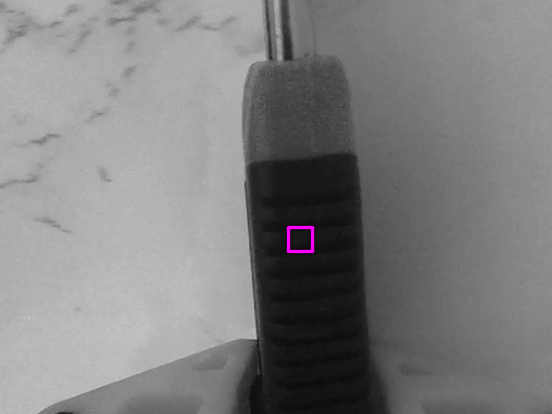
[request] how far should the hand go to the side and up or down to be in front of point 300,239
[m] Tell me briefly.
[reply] 0.002 m left and 0.039 m up, roughly.
